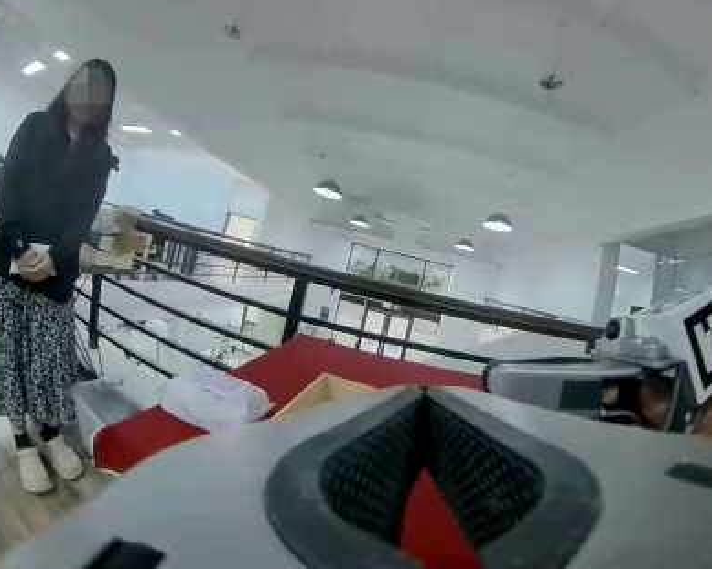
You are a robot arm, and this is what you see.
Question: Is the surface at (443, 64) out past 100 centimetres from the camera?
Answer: yes

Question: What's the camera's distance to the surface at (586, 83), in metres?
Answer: 1.979 metres

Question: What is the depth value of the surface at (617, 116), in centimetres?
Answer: 216.7 centimetres

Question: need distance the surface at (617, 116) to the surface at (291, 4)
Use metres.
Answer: 4.447 metres

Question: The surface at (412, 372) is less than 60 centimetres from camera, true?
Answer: no

